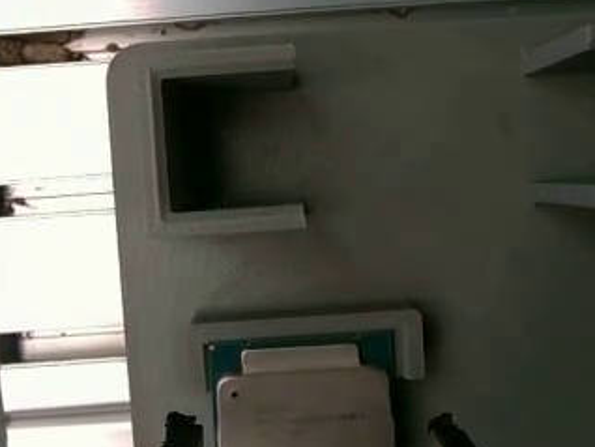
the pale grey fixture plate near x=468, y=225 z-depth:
19.2 cm
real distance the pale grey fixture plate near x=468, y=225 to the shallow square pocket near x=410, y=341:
3.4 cm
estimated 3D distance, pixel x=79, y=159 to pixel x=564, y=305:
13.2 cm
